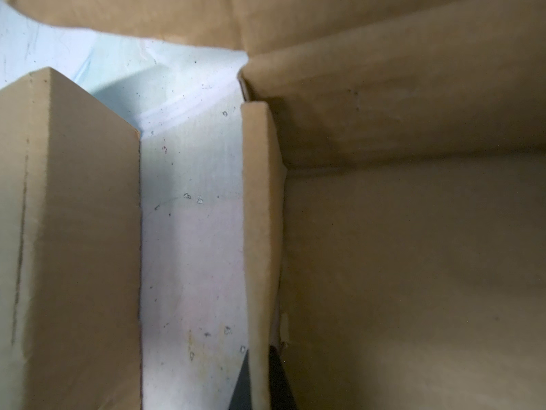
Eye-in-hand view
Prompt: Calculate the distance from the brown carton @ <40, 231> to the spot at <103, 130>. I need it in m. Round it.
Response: About 0.06 m apart.

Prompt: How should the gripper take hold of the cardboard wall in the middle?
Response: Pinch its top edge gently.

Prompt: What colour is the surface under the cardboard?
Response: The surface is a pale, whitish colour with a slight bluish-purple tint.

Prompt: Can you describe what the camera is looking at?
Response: The camera looks down at brown cardboard, with an open box filling the right side and another cardboard piece on the left. A pale surface with small marks shows in the gap between them. Dark gripper tips are visible at the bottom edge, on either side of a cardboard wall.

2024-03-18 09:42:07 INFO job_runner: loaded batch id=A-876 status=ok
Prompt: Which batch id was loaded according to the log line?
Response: The log line gives the batch id as A-876.

